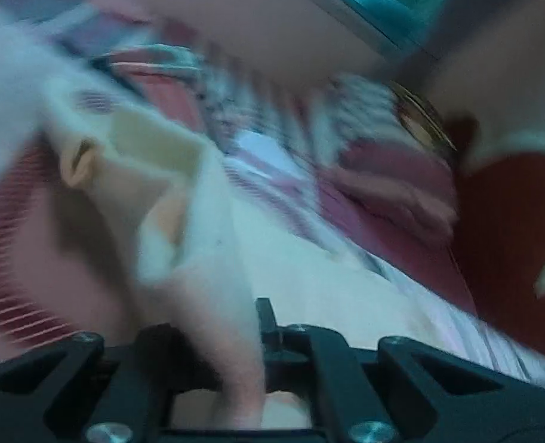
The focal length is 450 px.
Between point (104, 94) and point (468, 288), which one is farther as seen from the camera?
point (468, 288)

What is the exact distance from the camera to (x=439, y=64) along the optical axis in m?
1.871

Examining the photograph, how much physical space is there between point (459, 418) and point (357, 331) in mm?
291

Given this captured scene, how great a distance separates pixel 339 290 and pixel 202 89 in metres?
0.579

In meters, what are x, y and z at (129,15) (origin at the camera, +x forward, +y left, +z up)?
(1.339, 0.481, 0.700)

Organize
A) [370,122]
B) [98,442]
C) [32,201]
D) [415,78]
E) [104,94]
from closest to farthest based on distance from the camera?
[98,442] < [32,201] < [104,94] < [370,122] < [415,78]

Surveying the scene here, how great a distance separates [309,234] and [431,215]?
1131 mm

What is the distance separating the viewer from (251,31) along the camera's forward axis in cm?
174.7

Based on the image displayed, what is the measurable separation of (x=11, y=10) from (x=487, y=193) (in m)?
1.734

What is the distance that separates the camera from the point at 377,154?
1396mm

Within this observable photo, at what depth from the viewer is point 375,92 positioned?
1.616 meters

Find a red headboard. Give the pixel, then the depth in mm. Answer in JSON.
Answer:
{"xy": [522, 227], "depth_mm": 1413}

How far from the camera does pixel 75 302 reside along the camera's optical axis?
7.76 inches

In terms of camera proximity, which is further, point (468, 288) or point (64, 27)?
point (468, 288)

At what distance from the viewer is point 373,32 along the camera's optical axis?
1.816 m

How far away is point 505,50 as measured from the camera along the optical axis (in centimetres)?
185.5

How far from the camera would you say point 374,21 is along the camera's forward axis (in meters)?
1.810

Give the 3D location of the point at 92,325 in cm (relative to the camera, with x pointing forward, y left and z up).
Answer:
(19.4, 8.4, -5.0)
